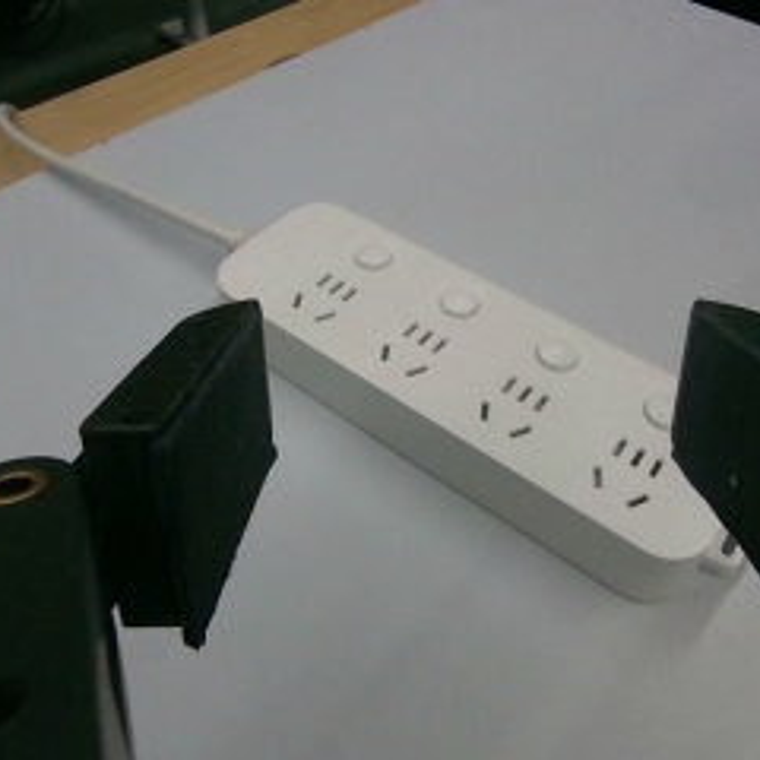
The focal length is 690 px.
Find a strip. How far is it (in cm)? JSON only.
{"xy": [486, 387], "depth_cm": 23.6}
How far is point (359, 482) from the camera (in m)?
0.248
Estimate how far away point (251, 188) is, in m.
0.352
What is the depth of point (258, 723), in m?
0.198
